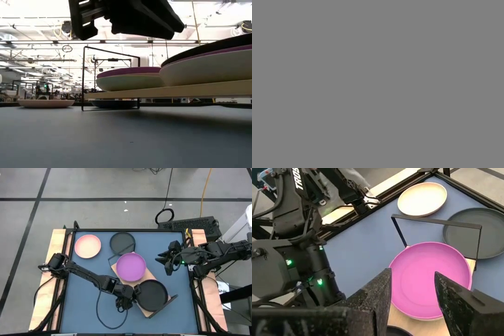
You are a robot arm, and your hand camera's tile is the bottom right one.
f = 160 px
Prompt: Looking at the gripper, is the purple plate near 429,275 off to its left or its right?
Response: right

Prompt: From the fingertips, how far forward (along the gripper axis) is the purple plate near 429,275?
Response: 24.4 cm

